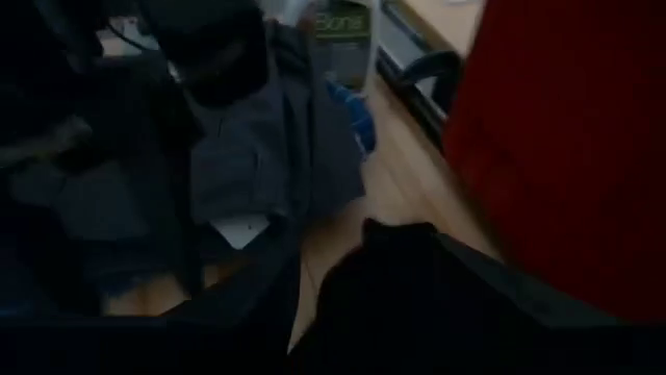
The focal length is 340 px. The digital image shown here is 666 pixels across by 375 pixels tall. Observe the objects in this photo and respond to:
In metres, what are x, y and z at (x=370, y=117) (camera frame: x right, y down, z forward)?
(0.034, -0.067, 0.314)

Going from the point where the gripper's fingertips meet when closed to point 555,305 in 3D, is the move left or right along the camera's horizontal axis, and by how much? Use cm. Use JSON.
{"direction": "right", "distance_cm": 3.0}

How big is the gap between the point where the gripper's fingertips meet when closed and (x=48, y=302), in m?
0.111

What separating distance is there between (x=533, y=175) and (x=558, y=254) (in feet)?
0.176

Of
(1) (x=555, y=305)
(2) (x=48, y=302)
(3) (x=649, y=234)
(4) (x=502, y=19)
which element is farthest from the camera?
(4) (x=502, y=19)

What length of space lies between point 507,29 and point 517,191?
107 mm

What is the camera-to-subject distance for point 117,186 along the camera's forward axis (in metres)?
0.242

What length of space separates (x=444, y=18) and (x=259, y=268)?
0.508m

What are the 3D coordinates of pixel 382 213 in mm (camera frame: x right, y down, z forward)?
(45, 23, 318)

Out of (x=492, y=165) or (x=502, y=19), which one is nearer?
(x=502, y=19)

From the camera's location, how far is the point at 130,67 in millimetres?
117

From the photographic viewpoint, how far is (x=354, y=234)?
0.303 m

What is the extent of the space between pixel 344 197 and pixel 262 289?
0.208m

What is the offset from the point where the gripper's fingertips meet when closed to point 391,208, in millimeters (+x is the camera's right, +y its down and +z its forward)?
(44, 0, 212)

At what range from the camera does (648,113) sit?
0.452ft

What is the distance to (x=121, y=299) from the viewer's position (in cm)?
26.6

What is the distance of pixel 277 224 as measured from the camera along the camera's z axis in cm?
24.9

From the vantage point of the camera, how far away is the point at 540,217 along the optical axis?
223mm

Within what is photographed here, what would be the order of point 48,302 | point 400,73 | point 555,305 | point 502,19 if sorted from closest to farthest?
point 555,305, point 48,302, point 502,19, point 400,73

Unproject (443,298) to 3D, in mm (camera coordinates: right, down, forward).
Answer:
(31, 31, 94)

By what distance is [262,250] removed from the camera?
26.0 centimetres

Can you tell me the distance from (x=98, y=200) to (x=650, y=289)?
328 millimetres

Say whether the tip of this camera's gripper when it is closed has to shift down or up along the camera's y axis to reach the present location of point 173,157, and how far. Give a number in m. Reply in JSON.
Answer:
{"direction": "up", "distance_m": 0.031}

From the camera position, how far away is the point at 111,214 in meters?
0.229

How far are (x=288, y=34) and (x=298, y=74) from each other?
50 mm

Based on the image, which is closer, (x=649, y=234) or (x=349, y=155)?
(x=649, y=234)

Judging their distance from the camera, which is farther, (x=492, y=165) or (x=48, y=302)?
(x=492, y=165)
